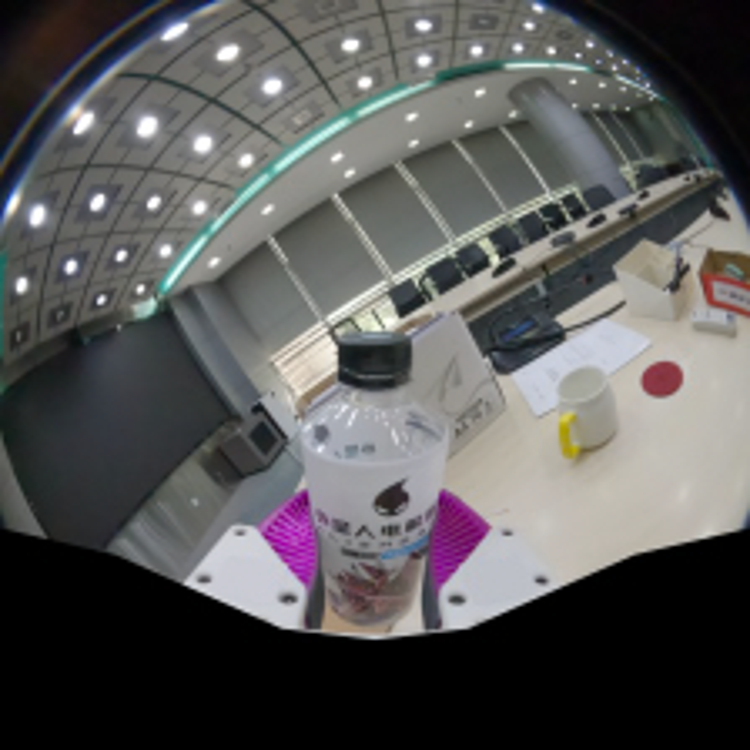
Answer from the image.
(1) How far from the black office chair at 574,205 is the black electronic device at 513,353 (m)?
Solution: Best guess: 6.275 metres.
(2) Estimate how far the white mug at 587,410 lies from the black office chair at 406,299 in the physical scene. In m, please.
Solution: Roughly 4.420 metres in a straight line.
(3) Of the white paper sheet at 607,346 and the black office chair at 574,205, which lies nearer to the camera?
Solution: I'd say the white paper sheet.
